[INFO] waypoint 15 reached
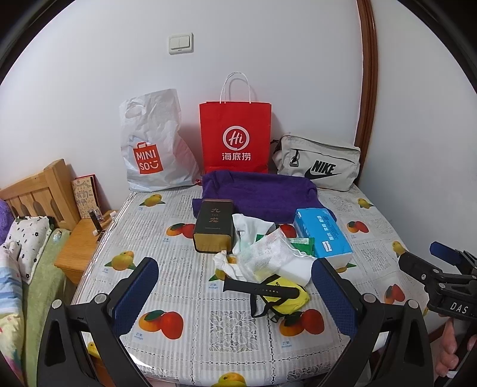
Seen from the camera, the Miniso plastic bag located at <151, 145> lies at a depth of 46.2 centimeters.
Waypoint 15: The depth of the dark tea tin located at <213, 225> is 37.0 centimeters.
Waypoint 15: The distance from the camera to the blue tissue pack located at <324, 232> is 36.0 centimeters.
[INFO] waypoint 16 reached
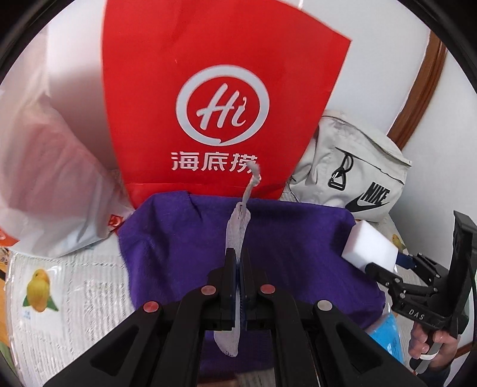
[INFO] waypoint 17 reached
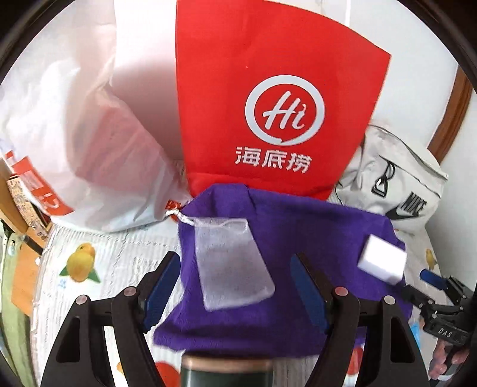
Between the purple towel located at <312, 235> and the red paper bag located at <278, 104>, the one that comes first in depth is the red paper bag.
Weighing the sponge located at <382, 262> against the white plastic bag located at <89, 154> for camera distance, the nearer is the white plastic bag.
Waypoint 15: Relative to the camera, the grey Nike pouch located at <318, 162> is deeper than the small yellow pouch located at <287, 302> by 31.6 centimeters.
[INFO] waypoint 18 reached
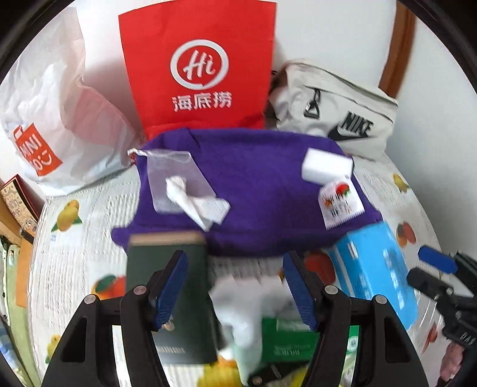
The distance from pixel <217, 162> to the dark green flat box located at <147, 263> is 20.4 centimeters.
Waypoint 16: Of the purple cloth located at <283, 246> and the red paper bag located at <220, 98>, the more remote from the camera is the purple cloth.
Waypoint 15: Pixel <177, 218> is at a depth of 48.1 centimeters.
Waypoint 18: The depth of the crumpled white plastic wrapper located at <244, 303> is 13.3 centimeters.
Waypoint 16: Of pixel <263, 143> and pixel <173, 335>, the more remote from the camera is pixel <263, 143>.
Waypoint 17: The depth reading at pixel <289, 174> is 23.5 centimeters.
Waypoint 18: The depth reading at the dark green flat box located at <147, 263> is 14.3 centimeters.
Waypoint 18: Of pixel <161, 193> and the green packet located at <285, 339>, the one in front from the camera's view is the green packet located at <285, 339>.
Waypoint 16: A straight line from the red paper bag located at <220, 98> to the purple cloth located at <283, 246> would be 20.8 centimeters long.
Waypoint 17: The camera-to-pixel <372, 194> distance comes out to 25.1 centimeters.
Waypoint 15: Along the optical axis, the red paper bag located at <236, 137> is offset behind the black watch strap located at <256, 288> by 26.7 centimeters.
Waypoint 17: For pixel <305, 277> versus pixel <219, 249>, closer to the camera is pixel <305, 277>.
